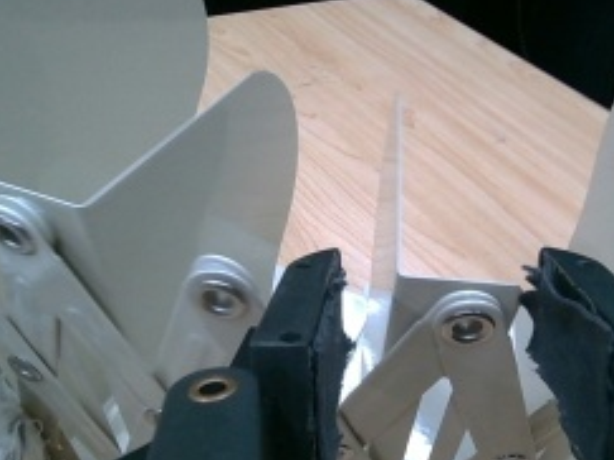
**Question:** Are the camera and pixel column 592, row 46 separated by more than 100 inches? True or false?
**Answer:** false

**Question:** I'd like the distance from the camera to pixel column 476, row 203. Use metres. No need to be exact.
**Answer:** 0.36 metres

